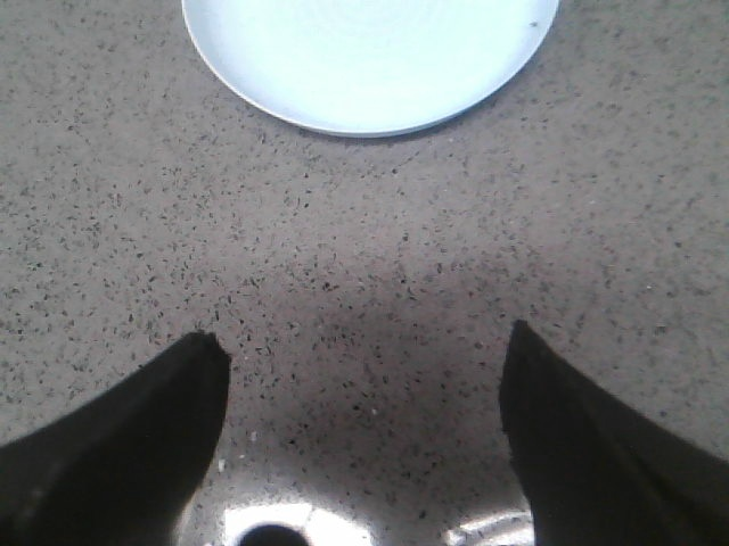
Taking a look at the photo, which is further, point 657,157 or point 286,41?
point 286,41

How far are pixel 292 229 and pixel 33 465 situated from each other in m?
0.187

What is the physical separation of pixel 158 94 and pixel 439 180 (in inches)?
5.77

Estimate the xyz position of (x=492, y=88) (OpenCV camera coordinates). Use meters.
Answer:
(0.058, -0.072, 0.254)

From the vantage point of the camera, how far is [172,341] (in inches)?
9.38

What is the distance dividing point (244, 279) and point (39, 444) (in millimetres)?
173

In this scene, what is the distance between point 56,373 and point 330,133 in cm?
15.7

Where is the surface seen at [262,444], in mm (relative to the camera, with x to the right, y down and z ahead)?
(-41, 78, 222)

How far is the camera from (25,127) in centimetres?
28.0

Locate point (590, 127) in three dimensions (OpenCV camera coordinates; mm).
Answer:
(103, -55, 257)

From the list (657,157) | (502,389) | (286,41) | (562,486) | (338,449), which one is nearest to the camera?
(562,486)

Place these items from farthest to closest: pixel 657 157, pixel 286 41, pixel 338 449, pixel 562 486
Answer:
pixel 286 41
pixel 657 157
pixel 338 449
pixel 562 486

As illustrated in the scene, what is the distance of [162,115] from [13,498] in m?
0.242

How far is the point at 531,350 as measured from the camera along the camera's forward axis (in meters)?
0.105

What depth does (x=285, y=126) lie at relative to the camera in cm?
27.0

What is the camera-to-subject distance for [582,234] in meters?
0.240

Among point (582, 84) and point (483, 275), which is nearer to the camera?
point (483, 275)

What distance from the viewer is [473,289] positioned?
23.6cm

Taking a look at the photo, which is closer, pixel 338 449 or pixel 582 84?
pixel 338 449

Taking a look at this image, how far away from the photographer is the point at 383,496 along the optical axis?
0.698 ft

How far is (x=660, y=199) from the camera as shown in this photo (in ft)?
0.796

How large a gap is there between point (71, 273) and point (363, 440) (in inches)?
5.90

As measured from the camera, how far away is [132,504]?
8.0 centimetres
